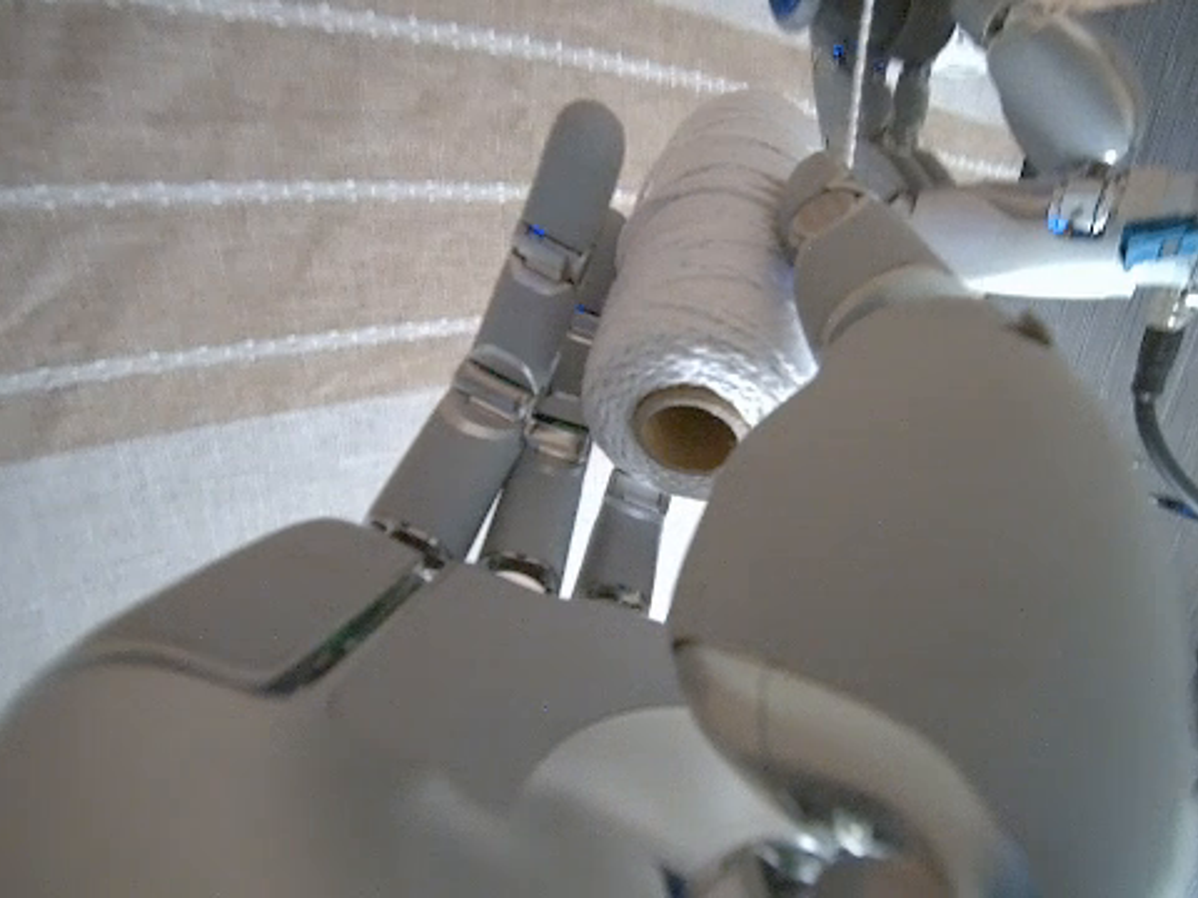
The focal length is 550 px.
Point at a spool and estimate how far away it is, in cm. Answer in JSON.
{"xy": [707, 298], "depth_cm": 10.4}
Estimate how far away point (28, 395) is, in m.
0.37
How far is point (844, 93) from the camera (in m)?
0.27
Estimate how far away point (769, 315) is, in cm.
10.5
